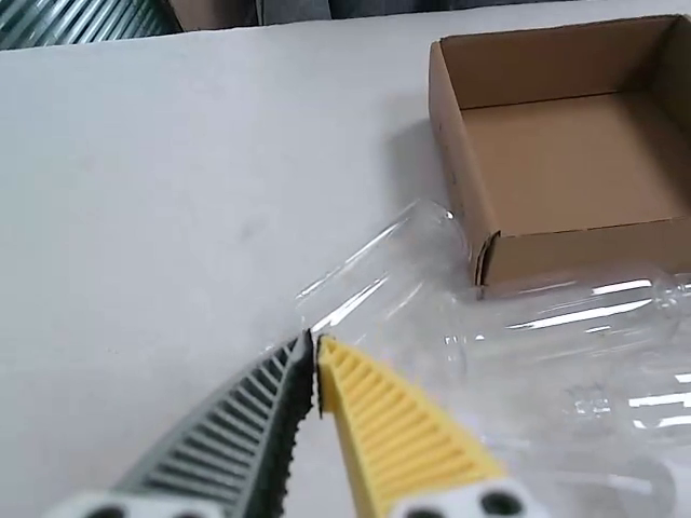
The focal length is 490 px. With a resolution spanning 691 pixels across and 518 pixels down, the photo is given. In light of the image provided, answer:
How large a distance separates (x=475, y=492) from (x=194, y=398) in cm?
17.4

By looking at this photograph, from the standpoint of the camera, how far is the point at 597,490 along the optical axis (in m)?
0.183

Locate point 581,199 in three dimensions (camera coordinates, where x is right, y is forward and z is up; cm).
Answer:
(13.5, 28.3, 3.6)

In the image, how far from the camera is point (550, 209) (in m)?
0.278

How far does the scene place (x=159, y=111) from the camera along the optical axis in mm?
377

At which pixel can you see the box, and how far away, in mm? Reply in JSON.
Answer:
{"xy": [583, 254], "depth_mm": 224}

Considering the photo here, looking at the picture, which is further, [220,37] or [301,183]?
[220,37]

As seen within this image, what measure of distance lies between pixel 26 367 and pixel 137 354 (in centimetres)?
6.2

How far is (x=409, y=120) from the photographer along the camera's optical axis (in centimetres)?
33.6

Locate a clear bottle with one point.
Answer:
[378, 271]

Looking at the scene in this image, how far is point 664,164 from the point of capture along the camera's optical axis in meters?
0.293

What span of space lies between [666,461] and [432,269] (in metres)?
0.124

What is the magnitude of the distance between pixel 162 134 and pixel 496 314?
0.269 metres

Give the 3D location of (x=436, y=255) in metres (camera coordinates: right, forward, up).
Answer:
(0.046, 0.251, 0.003)

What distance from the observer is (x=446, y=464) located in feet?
0.288

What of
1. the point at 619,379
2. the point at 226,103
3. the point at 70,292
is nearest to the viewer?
the point at 619,379

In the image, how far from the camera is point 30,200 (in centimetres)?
33.5

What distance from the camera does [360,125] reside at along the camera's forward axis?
0.334 meters

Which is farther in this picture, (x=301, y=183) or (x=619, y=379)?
(x=301, y=183)
